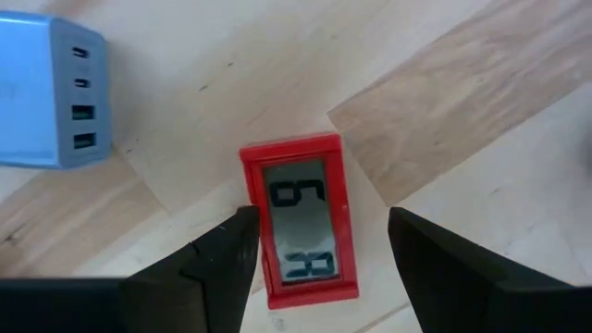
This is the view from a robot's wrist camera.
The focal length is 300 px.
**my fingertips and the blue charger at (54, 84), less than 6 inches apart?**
yes

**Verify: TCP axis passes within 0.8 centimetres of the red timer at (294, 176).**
no

